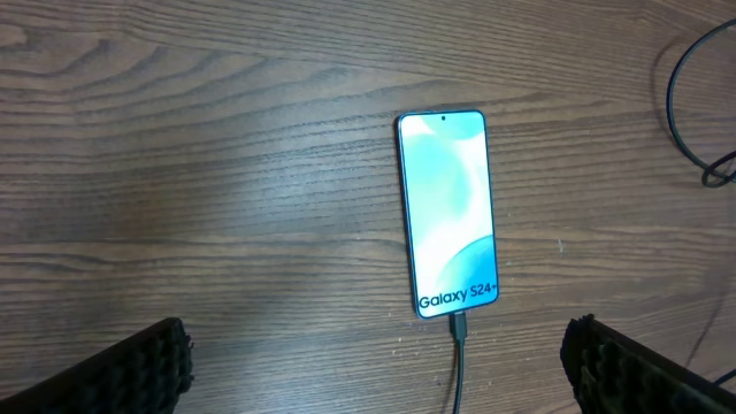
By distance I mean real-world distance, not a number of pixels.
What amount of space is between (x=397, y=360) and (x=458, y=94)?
0.704ft

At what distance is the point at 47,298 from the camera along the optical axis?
0.218 meters

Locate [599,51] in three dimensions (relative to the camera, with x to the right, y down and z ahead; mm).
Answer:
(212, -144, 340)

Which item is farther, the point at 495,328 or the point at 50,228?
the point at 495,328

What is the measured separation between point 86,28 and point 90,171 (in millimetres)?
84

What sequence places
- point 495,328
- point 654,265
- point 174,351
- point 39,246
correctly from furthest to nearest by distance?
1. point 654,265
2. point 495,328
3. point 39,246
4. point 174,351

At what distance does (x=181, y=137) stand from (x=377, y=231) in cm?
14.7

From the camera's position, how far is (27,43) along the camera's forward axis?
0.209 m

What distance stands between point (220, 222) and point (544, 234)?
268mm

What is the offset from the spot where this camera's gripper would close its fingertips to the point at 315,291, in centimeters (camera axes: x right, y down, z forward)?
(-3.7, 2.6, 17.3)

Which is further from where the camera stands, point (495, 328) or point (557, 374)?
point (557, 374)

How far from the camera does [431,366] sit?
302mm

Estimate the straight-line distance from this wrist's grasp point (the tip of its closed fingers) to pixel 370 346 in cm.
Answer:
20.2

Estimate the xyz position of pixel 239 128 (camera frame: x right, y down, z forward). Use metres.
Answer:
(-0.085, -0.052, 0.246)

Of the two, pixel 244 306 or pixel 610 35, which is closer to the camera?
pixel 244 306

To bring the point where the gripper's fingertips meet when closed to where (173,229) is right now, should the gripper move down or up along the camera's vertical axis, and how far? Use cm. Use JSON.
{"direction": "up", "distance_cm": 2.0}

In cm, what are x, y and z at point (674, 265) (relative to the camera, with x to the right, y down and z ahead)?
(32.0, 6.0, 38.7)

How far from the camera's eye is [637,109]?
0.359 m

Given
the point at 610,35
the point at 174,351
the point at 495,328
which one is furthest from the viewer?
the point at 610,35

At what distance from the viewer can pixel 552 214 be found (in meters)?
0.332

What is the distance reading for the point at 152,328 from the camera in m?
0.083

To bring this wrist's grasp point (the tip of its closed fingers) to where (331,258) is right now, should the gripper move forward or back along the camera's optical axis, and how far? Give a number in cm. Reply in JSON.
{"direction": "forward", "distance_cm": 17.5}

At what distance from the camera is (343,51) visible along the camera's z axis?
26.5cm

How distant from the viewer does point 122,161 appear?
0.742ft

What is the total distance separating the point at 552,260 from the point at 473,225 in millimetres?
98

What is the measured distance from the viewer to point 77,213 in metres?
0.220

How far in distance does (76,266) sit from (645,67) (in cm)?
49.6
